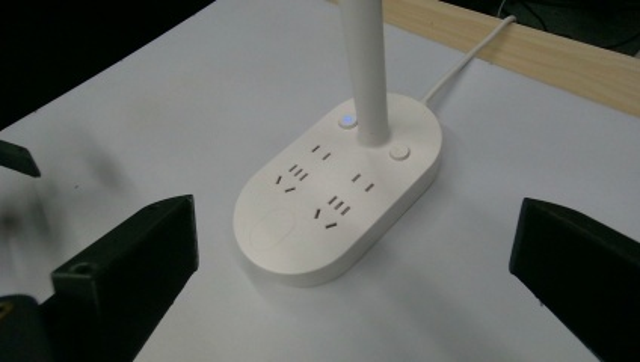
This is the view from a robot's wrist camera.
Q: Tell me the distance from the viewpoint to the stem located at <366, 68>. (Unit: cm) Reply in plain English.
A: I'd say 19.1 cm.
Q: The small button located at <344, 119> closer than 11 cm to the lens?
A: No.
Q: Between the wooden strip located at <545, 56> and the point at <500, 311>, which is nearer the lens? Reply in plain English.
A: That would be the point at <500, 311>.
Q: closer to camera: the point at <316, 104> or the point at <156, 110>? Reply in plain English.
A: The point at <316, 104> is closer to the camera.
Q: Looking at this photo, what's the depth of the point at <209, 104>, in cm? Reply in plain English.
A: The point at <209, 104> sits about 36.7 cm away.
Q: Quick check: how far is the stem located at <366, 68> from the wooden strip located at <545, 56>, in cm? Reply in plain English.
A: ~25.0 cm
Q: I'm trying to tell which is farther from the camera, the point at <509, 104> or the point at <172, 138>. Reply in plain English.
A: The point at <172, 138>.
